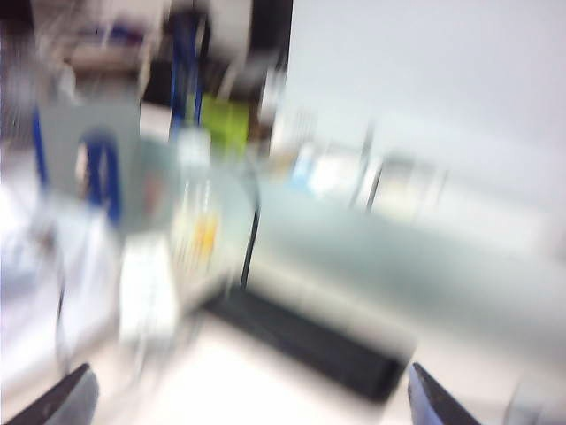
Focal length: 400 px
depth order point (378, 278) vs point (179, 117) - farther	point (179, 117)
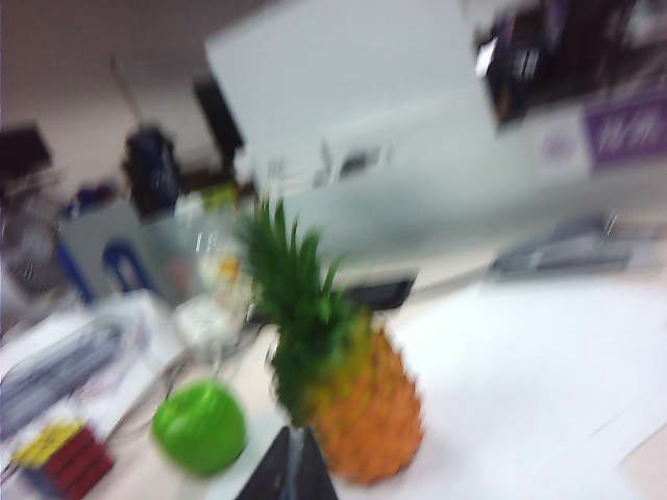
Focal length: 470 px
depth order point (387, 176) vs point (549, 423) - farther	point (387, 176)
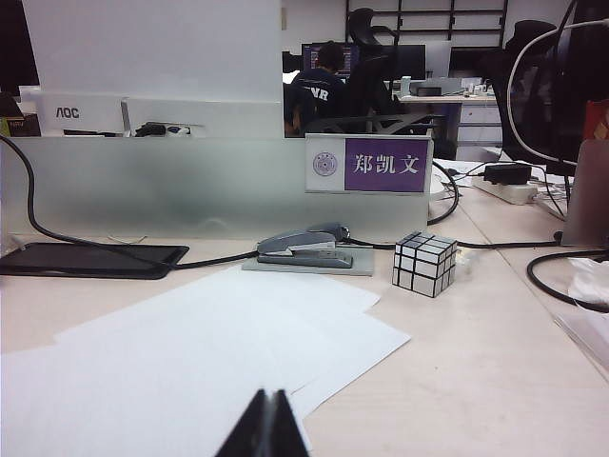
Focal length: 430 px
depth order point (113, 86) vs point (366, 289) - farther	point (113, 86)
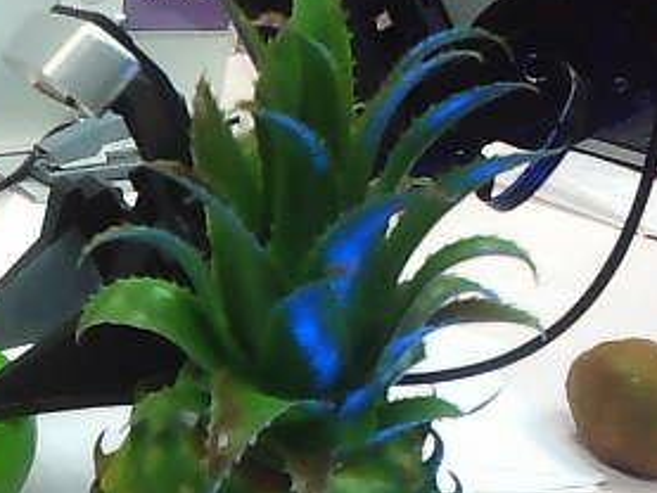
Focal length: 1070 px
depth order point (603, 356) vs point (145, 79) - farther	point (603, 356)
